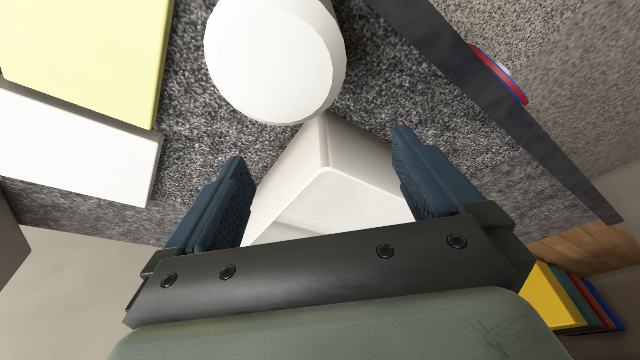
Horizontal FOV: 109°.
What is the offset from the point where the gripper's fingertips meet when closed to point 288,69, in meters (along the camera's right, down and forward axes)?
(-0.018, -0.055, -0.011)

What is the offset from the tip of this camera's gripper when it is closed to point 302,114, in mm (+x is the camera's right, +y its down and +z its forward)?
(-12, -34, 14)

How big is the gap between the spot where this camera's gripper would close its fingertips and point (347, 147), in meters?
0.194

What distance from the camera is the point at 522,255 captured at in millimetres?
62

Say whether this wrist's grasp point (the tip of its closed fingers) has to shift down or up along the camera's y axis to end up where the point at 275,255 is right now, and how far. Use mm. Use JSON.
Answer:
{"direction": "down", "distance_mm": 35}

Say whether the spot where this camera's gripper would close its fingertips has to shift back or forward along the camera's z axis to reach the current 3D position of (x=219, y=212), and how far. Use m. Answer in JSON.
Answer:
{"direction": "back", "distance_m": 0.045}

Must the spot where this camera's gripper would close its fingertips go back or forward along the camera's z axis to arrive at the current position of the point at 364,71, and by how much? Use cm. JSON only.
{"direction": "forward", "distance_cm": 18.5}

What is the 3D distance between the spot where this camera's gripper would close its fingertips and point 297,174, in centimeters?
19.3

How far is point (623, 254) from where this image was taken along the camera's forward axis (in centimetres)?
135.9

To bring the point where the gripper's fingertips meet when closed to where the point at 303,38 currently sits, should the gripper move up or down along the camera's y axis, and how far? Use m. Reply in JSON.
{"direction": "up", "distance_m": 0.066}

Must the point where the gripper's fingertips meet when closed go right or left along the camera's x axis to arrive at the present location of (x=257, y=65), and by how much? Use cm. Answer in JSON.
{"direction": "left", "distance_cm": 3.7}

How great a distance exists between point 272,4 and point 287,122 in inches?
2.80

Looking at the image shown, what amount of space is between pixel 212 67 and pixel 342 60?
81 mm

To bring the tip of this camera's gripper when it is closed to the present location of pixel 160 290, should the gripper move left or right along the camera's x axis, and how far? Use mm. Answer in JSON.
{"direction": "left", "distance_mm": 43}

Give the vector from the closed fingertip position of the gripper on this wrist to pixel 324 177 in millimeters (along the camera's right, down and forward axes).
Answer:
(11, 8, 353)

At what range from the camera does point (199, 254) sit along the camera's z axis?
7.2cm

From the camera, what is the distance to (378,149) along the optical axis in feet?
1.312

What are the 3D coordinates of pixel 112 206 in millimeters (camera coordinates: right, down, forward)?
(-492, 63, 550)

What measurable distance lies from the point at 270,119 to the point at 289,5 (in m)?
0.070

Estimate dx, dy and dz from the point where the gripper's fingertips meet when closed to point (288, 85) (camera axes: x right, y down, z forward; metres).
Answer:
(-0.019, -0.048, -0.003)
